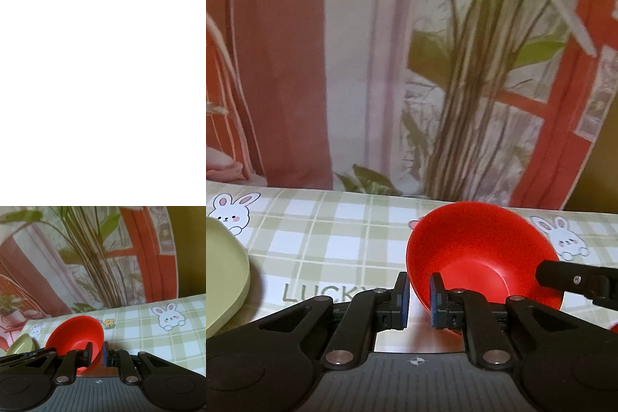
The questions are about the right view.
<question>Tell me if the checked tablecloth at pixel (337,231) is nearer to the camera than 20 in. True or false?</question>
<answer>true</answer>
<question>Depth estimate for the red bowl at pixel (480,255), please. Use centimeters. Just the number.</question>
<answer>22.5</answer>
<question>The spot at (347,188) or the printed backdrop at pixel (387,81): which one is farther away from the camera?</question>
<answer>spot at (347,188)</answer>
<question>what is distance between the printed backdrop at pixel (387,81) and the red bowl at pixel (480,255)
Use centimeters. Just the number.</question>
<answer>19.0</answer>
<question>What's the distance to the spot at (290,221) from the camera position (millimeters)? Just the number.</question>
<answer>251</answer>
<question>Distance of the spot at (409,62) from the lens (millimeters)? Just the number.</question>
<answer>234</answer>
